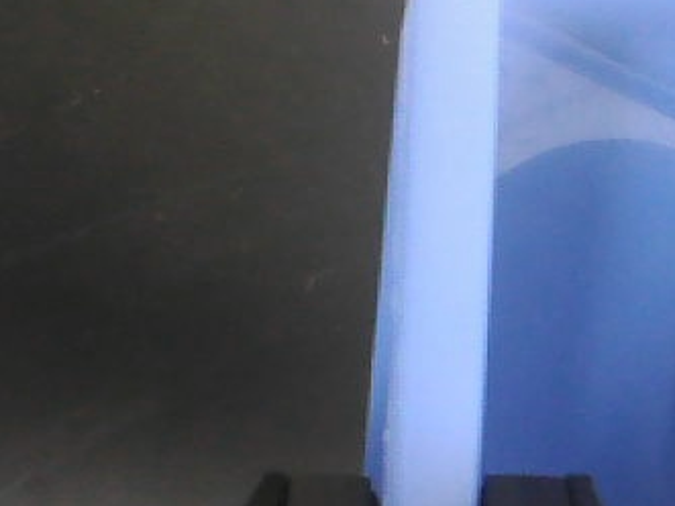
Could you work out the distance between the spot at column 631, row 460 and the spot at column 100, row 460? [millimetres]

179

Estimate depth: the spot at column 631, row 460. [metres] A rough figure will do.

0.20

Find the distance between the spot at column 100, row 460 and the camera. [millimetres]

317

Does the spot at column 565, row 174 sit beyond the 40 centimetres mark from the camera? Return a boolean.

False

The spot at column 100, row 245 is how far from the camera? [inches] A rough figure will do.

13

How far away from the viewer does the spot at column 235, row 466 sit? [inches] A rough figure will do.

13

